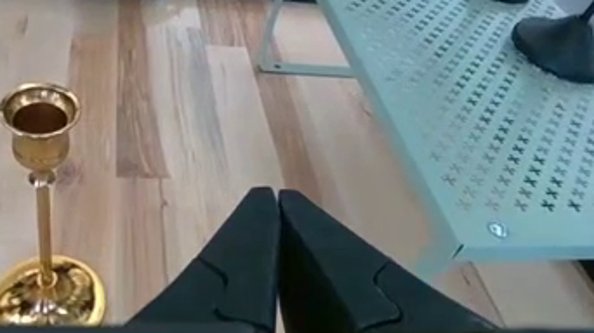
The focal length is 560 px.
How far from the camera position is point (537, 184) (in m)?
0.31

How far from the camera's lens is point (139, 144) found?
1.433 ft

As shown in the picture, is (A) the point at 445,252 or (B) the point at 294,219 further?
(A) the point at 445,252

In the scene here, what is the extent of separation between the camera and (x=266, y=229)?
8.7 centimetres

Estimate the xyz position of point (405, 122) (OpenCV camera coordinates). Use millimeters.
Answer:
(57, -24, 314)

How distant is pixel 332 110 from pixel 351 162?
6.7 cm

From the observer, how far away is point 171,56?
0.53 meters

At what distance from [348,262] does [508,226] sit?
0.726 ft

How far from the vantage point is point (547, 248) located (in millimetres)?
278

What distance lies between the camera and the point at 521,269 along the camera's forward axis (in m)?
0.46

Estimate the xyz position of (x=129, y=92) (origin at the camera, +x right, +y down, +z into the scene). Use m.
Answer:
(-0.146, -0.064, 0.476)

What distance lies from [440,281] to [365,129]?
0.523ft

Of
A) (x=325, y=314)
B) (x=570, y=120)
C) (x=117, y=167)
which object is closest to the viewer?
(x=325, y=314)

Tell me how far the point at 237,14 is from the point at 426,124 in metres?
0.35

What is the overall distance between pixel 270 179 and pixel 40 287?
190 millimetres

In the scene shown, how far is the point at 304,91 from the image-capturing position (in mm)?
546

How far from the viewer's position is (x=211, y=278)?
0.07 metres

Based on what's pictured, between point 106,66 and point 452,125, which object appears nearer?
point 452,125

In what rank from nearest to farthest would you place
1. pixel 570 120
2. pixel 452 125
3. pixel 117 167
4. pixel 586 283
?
pixel 452 125 → pixel 570 120 → pixel 117 167 → pixel 586 283

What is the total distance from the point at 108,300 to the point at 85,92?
19.9 cm

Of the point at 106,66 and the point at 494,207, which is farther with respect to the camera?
the point at 106,66

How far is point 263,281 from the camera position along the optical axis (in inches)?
2.76

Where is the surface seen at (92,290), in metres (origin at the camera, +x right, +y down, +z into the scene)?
(-0.123, 0.075, 0.334)
